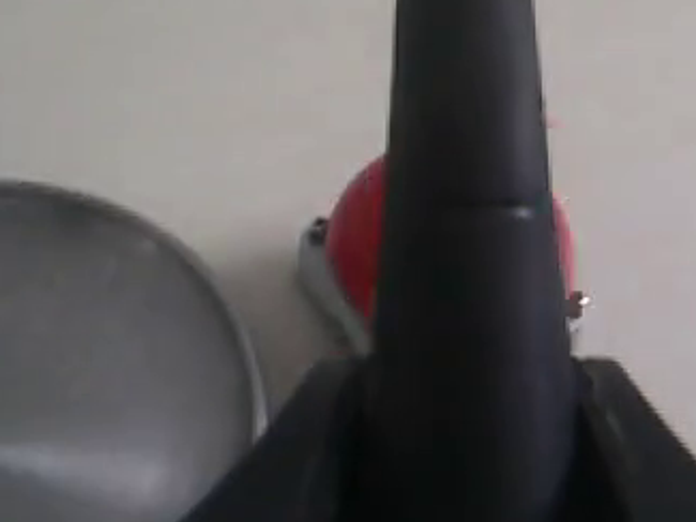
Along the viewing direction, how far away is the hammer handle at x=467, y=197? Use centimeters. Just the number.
10.1

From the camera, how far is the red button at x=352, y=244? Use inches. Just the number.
14.4

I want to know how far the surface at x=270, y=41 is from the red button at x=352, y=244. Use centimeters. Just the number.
17.1

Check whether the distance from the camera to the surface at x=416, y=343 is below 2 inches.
no

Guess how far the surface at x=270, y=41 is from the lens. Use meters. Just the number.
0.501

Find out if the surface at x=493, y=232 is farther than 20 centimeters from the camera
no

